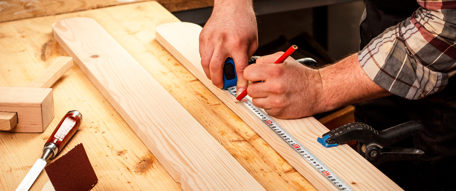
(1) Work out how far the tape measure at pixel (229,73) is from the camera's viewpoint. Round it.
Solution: approximately 30 inches
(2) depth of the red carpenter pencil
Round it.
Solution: approximately 27 inches
